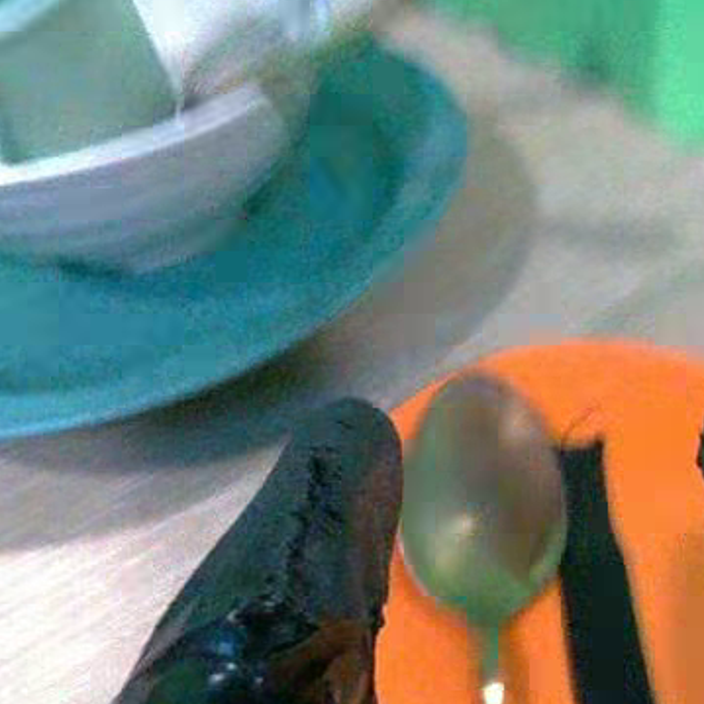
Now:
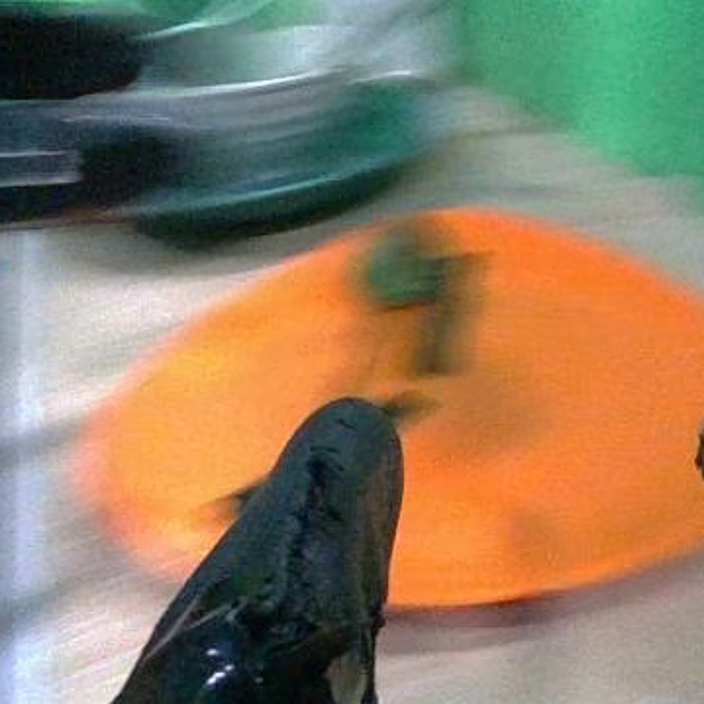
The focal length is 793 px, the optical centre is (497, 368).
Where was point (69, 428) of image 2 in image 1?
out of view
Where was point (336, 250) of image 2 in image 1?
hidden
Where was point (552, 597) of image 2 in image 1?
out of view
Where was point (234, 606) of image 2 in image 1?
on the gripper
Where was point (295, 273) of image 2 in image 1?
hidden
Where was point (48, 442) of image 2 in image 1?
out of view
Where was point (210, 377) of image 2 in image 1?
out of view
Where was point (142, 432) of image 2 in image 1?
out of view
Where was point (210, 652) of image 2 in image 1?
on the gripper
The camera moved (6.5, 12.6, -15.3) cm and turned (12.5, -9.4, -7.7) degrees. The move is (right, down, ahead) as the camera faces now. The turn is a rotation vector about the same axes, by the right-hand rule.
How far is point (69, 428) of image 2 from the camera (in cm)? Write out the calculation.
Match in image 1: out of view, so can't triangulate
Depth by eye ≈ 28.4 cm
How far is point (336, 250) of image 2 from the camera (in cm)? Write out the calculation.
Match in image 1: hidden, so can't triangulate
Depth by eye ≈ 35.2 cm
